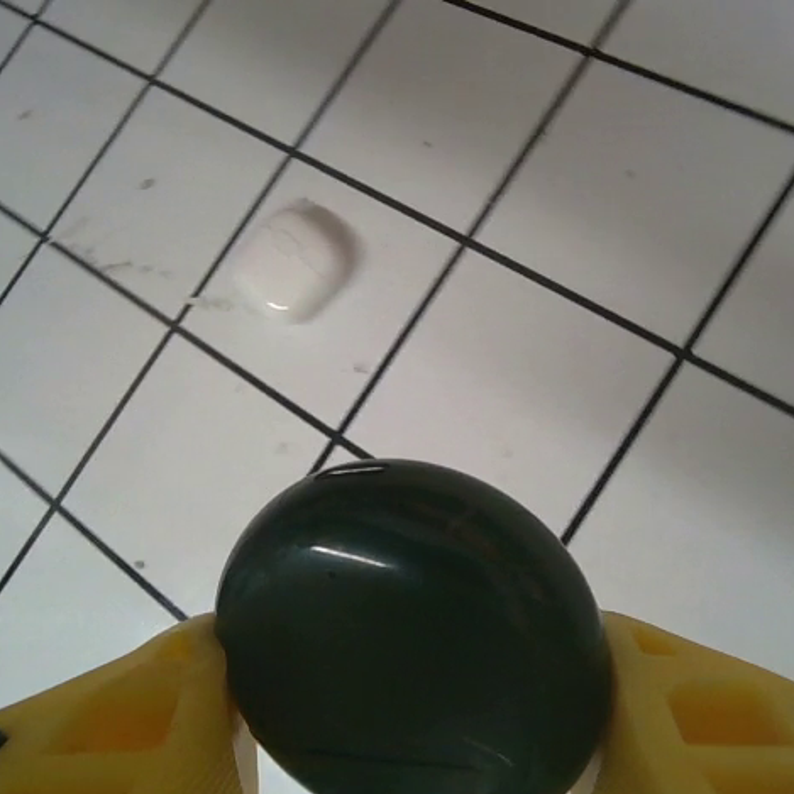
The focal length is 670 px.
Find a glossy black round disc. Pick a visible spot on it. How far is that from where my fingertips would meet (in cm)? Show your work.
Where the fingertips would meet: at (415, 660), depth ~ 9.3 cm
Glossy black round disc: at (410, 634), depth ~ 6.7 cm
Ahead = object depth - fingertip depth = 6.7 - 9.3 = -2.6 cm
Right of the fingertips ~ -0.1 cm
Down from the fingertips ~ -1.2 cm
Straight-line distance = sqrt(ahead**2 + right**2 + down**2) = sqrt((-2.6)**2 + (-0.1)**2 + (-1.2)**2) = 2.9 cm
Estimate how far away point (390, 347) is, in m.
0.284
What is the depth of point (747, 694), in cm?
6.7
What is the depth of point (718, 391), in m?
0.247
